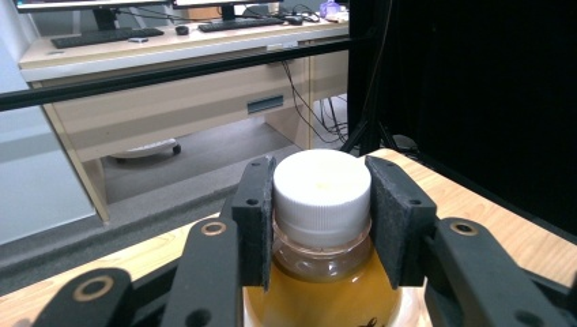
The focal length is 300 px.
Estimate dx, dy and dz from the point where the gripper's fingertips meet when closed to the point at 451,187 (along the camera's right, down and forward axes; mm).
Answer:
(301, 38, 450)

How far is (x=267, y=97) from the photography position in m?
1.559

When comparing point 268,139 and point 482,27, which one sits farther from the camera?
point 268,139

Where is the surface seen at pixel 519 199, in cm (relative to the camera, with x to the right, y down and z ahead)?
(96.1, 14.9, 122.2)

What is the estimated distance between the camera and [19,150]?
43.06 inches

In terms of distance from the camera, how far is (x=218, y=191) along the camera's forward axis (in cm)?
156.7

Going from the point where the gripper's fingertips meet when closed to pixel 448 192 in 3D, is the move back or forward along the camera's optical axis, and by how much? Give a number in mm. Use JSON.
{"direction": "forward", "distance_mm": 435}

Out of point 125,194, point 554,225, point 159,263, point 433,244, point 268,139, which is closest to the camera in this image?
point 433,244

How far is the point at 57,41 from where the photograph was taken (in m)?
1.233

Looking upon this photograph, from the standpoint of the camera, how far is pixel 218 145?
1.980m

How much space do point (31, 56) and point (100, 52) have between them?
0.237m

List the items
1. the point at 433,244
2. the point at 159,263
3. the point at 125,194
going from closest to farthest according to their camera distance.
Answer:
the point at 433,244 → the point at 159,263 → the point at 125,194

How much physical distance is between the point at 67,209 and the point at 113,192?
0.994 ft

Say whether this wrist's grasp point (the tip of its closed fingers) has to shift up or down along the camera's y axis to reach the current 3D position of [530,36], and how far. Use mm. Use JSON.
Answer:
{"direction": "up", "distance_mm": 454}

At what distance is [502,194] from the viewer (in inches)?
50.24

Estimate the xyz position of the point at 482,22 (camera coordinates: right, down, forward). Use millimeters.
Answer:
(757, -553, 1146)

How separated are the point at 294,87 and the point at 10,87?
1177 millimetres

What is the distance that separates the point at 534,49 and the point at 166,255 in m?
1.310

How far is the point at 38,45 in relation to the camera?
4.110 feet

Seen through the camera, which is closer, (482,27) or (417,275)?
(417,275)

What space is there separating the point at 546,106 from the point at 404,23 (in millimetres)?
672

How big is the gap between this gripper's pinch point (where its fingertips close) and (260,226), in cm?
4.4

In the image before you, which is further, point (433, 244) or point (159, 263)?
point (159, 263)

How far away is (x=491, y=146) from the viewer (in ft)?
4.123

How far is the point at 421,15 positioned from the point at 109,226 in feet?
5.694

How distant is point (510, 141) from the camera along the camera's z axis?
1180mm

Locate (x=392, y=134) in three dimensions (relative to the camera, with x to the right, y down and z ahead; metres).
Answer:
(0.588, -0.167, 1.674)
